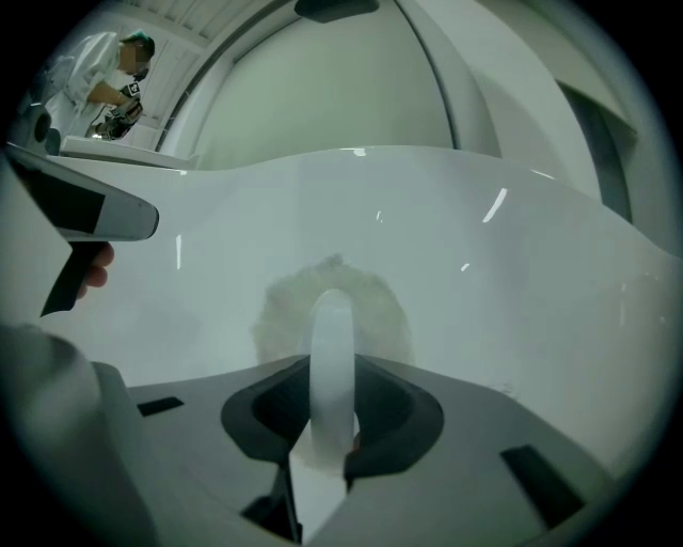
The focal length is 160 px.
I'm wondering how far the surface at (432, 385) is from the surface at (339, 264).
Approximately 11.0 cm.
checking depth order, the surface at (339, 264) or the surface at (413, 379) nearer the camera?
The surface at (413, 379).
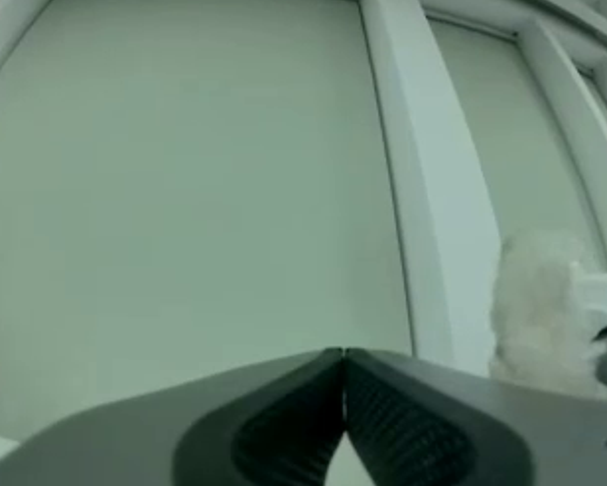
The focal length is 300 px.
I'm wondering how far the surface at (263, 331) is from the surface at (259, 75).
Approximately 78.0 cm.
checking depth order, the surface at (322, 341) or the surface at (481, 109) nearer the camera?
The surface at (322, 341).
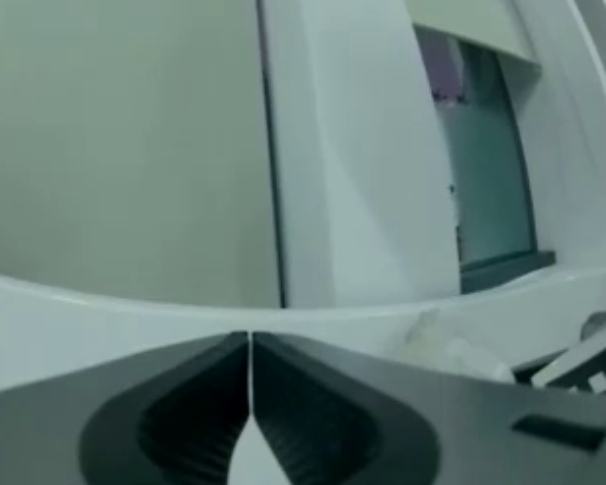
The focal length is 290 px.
I'm wondering how far the surface at (418, 2) is from the surface at (328, 16).
Approximately 45.3 cm.
checking depth order, the surface at (153, 116) or the surface at (418, 2) nearer the camera?
The surface at (153, 116).
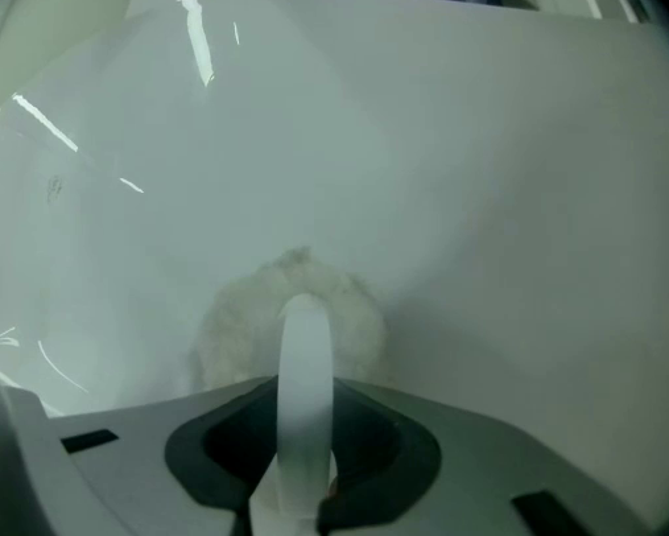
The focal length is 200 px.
I'm wondering how far the surface at (407, 403) is from the surface at (326, 405).
Approximately 3.9 cm.
